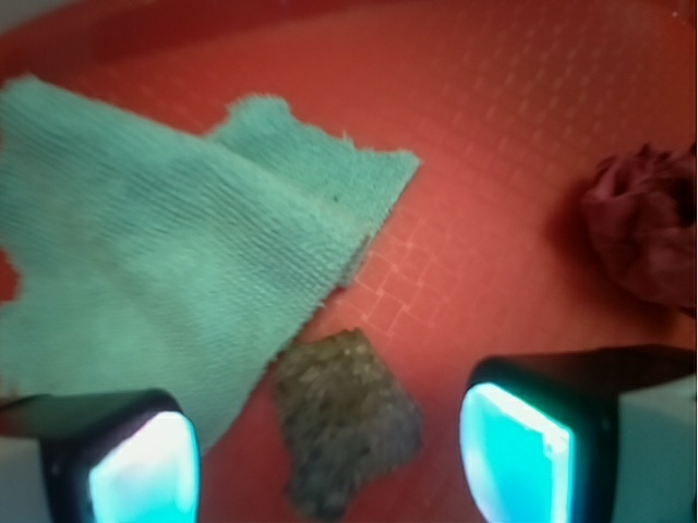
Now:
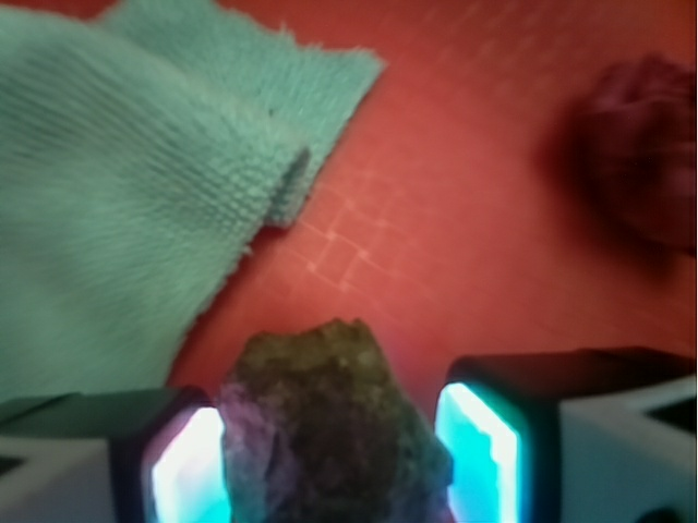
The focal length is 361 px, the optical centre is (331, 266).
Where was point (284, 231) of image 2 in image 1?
[344, 289]
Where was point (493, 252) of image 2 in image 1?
[513, 308]
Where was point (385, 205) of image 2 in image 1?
[424, 268]
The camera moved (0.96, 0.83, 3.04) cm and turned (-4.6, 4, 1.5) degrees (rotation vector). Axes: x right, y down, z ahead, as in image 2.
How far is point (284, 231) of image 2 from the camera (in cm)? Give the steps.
Match in image 1: (344, 289)
Lens distortion: small
Corrected for the turn = (344, 289) rotated by (4.6, -4, -1.5) degrees = (319, 260)
Parallax in x = 319 - 284 = 35 px
Pixels from centre = 319 - 331 = -12 px
Depth = (focal length · move right - pixels from centre · move ahead) / parallax = (361 · 0.96 - (-12) · 3.04) / 35 = (346.56 - (-36.48)) / 35 = 383.04 / 35 = 10.9 cm
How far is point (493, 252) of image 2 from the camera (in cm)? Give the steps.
Match in image 1: (513, 308)
Lens distortion: small
Corrected for the turn = (513, 308) rotated by (4.6, -4, -1.5) degrees = (482, 274)
Parallax in y = 274 - 252 = 22 px
Pixels from centre = 274 - 266 = 8 px
Depth = (focal length · move down - pixels from centre · move ahead) / parallax = (361 · 0.83 - 8 · 3.04) / 22 = (299.63 - 24.32) / 22 = 275.31 / 22 = 12.5 cm
